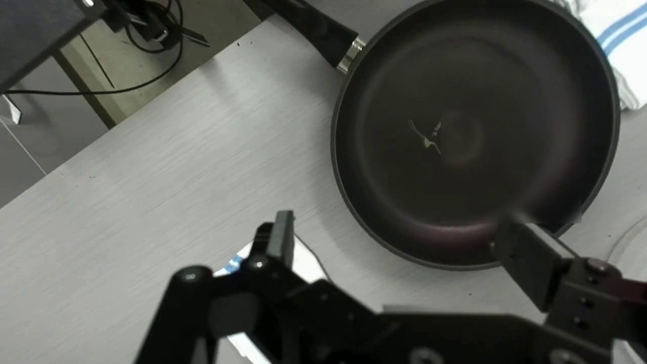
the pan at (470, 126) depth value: 45.3 centimeters
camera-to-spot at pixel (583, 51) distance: 36.9 centimeters
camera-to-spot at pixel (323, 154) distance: 47.1 centimeters
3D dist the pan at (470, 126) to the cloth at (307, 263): 27.4 centimeters
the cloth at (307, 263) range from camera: 50.2 centimeters
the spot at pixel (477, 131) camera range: 45.4 centimeters
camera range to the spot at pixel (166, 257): 50.6 centimeters
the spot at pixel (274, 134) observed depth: 46.5 centimeters
